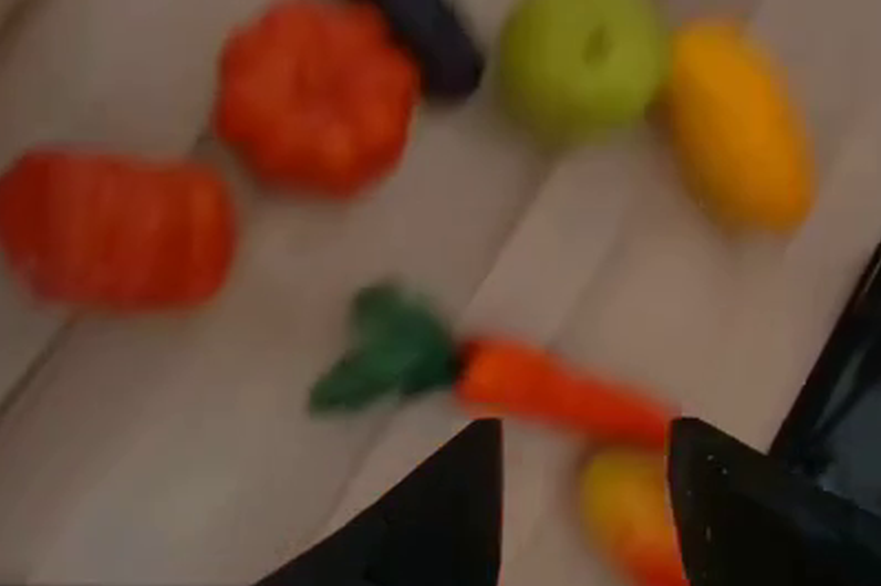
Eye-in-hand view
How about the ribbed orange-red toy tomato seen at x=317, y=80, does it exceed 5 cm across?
Yes

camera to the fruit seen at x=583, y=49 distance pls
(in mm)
Roughly 300 mm

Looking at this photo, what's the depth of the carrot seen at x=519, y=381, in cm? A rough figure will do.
Roughly 32 cm

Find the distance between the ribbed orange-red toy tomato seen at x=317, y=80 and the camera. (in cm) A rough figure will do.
Roughly 27 cm

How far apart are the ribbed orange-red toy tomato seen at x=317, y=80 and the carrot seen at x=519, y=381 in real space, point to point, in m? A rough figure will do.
Roughly 0.15 m

